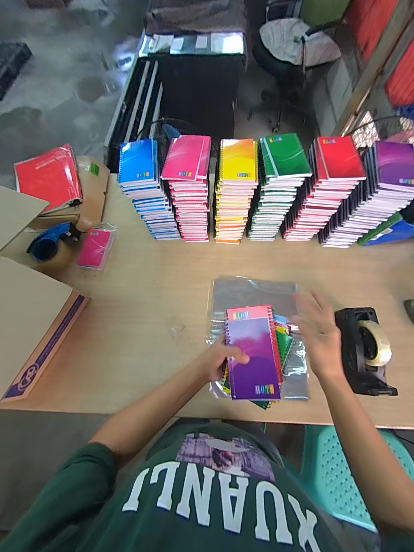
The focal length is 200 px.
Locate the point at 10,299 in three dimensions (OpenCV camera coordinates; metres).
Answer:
(-0.407, 0.049, 0.416)

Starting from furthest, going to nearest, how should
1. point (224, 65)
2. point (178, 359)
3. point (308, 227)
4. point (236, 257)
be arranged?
point (224, 65)
point (236, 257)
point (308, 227)
point (178, 359)

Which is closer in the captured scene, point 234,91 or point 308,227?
point 308,227

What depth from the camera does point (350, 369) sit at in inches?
19.40

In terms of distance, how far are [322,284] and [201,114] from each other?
201.7 centimetres

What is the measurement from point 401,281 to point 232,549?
82.3 cm

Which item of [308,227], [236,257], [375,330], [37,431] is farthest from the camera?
[37,431]

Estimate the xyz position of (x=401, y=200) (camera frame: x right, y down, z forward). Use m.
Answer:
(0.450, -0.174, 0.465)

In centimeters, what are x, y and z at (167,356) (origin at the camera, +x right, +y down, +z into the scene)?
(-11.2, 22.9, 57.2)

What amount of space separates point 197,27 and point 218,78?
46.7cm

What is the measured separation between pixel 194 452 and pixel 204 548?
7.4 cm

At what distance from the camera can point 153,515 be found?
0.575ft

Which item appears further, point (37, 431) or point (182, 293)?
point (37, 431)

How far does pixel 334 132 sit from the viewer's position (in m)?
1.939

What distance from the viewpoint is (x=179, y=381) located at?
0.357 m

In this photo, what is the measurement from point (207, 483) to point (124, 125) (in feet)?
8.317

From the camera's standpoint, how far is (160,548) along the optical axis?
158mm

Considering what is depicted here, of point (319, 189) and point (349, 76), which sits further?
point (349, 76)

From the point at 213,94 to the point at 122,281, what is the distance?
6.560ft

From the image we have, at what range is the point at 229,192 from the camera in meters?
0.501

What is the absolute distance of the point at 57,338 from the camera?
578mm

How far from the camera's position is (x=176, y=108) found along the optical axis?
1860 millimetres

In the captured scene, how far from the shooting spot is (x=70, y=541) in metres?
0.167
